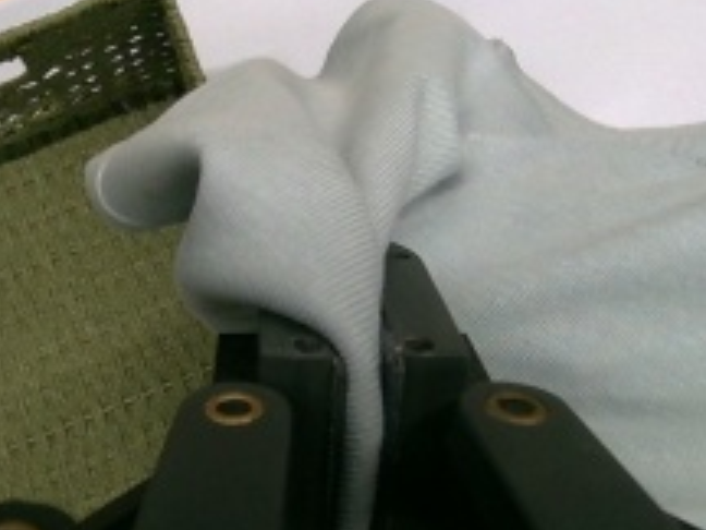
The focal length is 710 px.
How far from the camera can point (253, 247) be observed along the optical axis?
9.0cm

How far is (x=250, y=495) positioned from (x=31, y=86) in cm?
38.2

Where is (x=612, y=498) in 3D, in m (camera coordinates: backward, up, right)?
(-0.063, -0.019, 0.021)

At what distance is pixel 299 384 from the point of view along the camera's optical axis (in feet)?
0.270

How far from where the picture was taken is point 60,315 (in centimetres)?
41.5

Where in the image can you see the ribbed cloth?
(632,269)

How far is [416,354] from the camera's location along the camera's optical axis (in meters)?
0.082

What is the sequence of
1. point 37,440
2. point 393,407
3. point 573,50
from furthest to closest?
point 573,50, point 37,440, point 393,407

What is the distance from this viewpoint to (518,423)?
0.241 ft

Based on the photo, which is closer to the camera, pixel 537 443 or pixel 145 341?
pixel 537 443

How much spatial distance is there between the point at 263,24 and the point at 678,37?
11.24 inches

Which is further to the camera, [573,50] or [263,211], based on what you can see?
[573,50]

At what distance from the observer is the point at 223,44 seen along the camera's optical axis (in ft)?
1.529

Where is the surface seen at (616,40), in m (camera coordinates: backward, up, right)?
(-0.508, 0.154, 0.178)

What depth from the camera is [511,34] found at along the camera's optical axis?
49.8 cm

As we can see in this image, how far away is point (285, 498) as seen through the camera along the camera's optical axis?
0.065m

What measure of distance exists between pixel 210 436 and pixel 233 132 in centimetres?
4.4

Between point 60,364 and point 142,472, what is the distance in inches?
3.21
